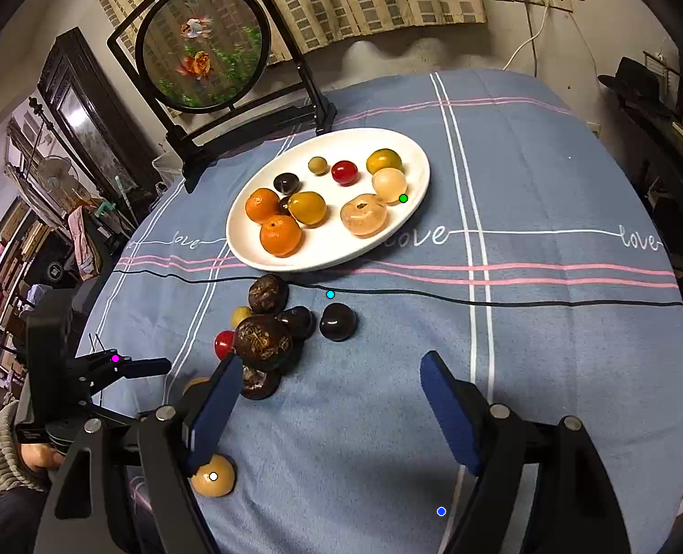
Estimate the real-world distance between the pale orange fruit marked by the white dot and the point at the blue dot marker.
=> 173mm
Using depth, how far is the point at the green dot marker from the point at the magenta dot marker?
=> 348mm
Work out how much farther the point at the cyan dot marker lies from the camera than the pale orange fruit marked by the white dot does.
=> 97mm
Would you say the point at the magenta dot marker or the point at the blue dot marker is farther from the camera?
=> The point at the magenta dot marker
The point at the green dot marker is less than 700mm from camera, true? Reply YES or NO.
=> YES
